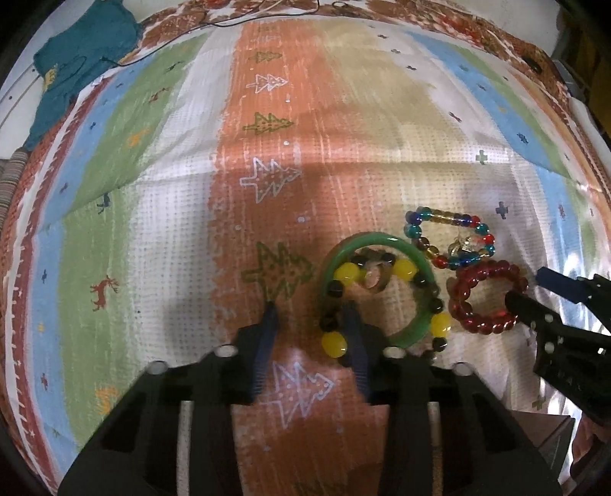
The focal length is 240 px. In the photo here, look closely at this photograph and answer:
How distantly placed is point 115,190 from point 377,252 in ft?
0.708

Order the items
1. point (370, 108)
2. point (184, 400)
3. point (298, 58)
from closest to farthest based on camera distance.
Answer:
1. point (184, 400)
2. point (370, 108)
3. point (298, 58)

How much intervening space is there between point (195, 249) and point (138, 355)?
0.268 ft

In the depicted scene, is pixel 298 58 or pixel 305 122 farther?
pixel 298 58

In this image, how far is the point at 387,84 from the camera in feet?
0.653

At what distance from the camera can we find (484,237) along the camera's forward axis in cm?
14.3

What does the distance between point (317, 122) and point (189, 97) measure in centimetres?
15.1

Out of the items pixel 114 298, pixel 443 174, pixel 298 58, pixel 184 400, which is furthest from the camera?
pixel 298 58

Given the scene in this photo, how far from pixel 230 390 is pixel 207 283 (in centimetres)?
7.7

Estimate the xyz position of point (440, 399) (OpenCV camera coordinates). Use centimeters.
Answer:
(4.6, 5.2, 6.1)

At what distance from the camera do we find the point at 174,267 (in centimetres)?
13.0

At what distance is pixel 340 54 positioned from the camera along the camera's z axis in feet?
0.725

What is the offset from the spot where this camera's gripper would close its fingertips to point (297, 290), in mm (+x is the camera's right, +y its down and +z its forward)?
(-7, -13, 0)

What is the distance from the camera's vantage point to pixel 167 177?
15.1 cm

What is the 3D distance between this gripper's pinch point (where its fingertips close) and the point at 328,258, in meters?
0.033

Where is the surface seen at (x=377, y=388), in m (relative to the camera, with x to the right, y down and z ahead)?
(0.022, 0.045, 0.065)

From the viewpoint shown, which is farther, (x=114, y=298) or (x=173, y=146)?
(x=173, y=146)

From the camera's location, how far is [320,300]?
0.129 metres

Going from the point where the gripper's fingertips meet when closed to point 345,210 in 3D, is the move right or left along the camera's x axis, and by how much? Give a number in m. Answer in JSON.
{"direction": "right", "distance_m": 0.023}

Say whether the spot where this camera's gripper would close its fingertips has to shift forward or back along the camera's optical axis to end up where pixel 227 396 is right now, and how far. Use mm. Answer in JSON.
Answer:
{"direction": "back", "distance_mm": 71}

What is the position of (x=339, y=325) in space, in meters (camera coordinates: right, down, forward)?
(0.016, 0.040, 0.121)

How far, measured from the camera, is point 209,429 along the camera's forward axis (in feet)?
0.144

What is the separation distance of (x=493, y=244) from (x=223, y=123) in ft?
0.802

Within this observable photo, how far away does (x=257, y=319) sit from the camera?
124mm

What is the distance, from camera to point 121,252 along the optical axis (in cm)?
13.1

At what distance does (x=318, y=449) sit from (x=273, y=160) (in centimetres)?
19.1
